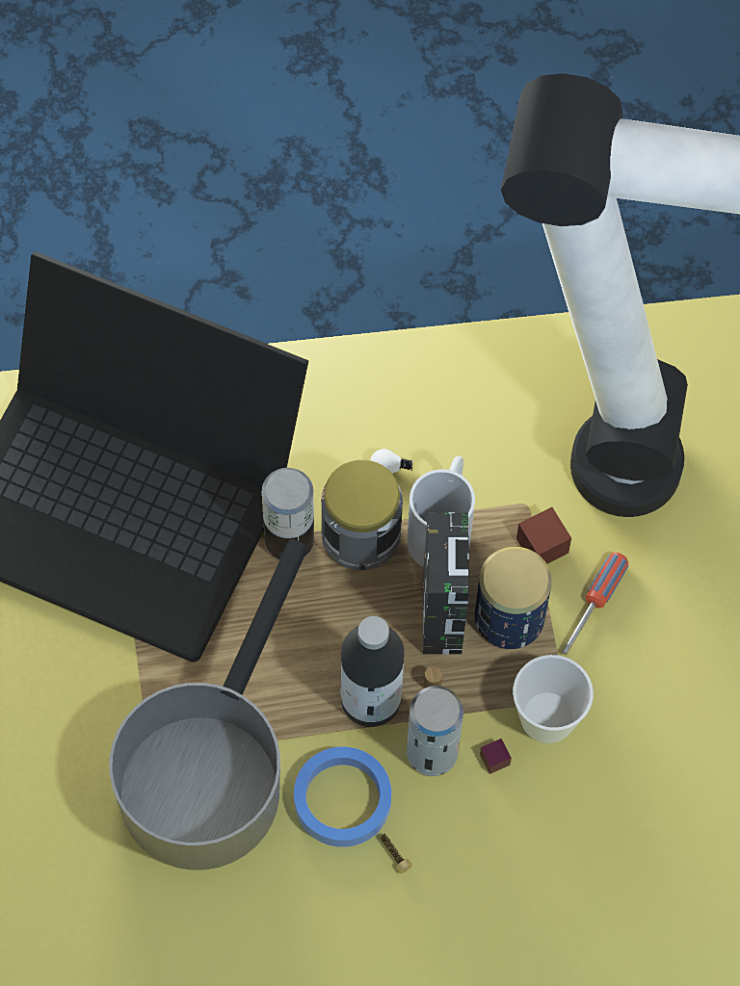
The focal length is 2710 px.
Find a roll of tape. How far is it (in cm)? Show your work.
Location: (342, 759)
Edges: (342, 747), (342, 846)
Apparent span = 846 - 747 = 99 px
Physical span: about 10.2 cm
Depth = focal length * physical span / apparent span = 2710 * 10.2 / 99 = 279.2 cm
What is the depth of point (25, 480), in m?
2.904
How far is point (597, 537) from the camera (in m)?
2.901
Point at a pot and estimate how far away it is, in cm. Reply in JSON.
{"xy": [204, 756], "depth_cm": 278.9}
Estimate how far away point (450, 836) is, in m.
2.763
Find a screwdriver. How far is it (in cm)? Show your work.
Location: (600, 590)
Edges: (564, 654), (622, 554)
Apparent span = sqrt((622 - 564)^2 + (654 - 554)^2) = 116 px
Physical span: about 12.7 cm
Depth = focal length * physical span / apparent span = 2710 * 12.7 / 116 = 296.7 cm
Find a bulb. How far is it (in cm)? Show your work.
Location: (391, 460)
Edges: (372, 455), (412, 469)
Apparent span = sqrt((412 - 372)^2 + (469 - 455)^2) = 42 px
Physical span: about 4.5 cm
Depth = focal length * physical span / apparent span = 2710 * 4.5 / 42 = 290.4 cm
